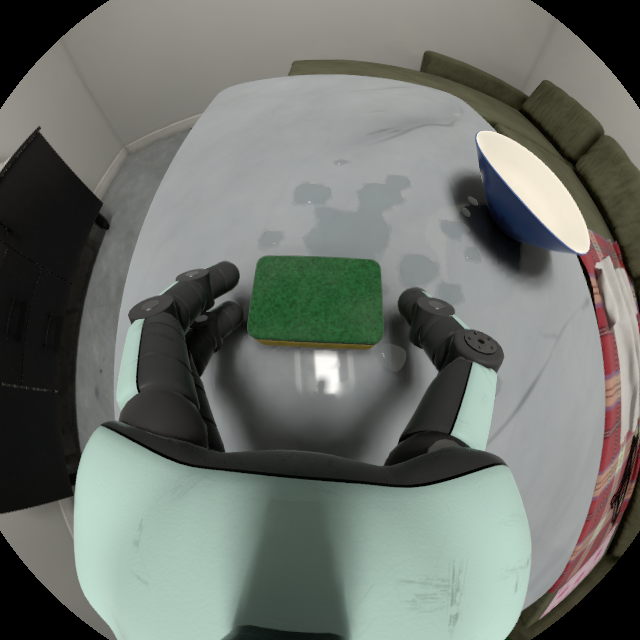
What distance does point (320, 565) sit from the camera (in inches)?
0.58

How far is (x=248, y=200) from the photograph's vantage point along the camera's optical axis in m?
0.226

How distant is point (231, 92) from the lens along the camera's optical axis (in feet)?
1.135

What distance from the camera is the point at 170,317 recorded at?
80 millimetres

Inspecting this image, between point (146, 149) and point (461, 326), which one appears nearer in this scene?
point (461, 326)

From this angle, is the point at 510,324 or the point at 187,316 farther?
the point at 510,324

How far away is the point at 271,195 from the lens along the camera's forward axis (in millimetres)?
227

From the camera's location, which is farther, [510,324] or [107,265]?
[107,265]

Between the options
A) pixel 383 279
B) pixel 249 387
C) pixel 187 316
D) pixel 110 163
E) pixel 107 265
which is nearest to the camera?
pixel 187 316

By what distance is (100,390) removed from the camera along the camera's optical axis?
66.8 centimetres

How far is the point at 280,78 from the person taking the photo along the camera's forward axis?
36.4 centimetres

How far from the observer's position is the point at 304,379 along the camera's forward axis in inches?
6.93

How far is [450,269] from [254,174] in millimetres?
250

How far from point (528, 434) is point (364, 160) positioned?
0.379 m

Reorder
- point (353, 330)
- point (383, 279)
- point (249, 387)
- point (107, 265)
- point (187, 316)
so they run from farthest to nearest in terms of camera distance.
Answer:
point (107, 265)
point (383, 279)
point (249, 387)
point (353, 330)
point (187, 316)

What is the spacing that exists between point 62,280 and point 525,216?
1463 mm

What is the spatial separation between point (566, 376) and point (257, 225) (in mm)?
417

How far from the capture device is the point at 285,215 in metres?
0.218

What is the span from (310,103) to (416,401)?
0.503 m

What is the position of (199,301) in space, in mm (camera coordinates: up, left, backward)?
(10, 63, -110)

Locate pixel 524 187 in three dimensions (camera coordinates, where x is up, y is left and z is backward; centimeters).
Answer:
(18.8, -29.0, -19.6)

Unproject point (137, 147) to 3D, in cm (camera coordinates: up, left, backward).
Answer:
(148.0, 156.6, -113.2)

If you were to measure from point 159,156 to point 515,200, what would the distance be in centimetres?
194.8
